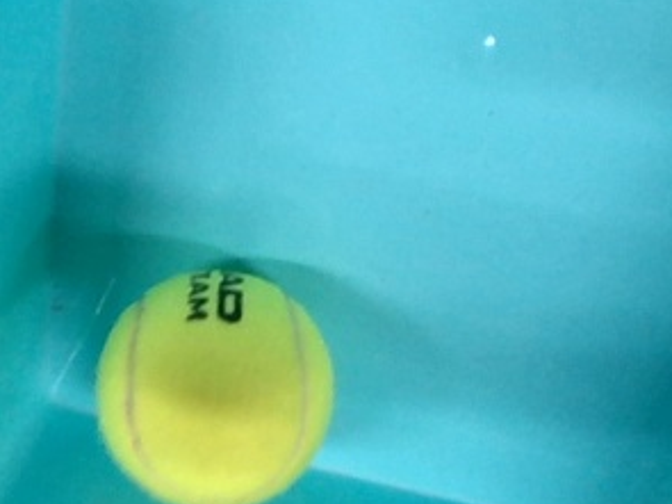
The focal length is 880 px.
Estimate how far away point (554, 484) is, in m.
0.283
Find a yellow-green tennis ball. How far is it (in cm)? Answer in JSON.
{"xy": [217, 384], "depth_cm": 21.8}
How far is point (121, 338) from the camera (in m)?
0.228
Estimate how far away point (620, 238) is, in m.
0.240
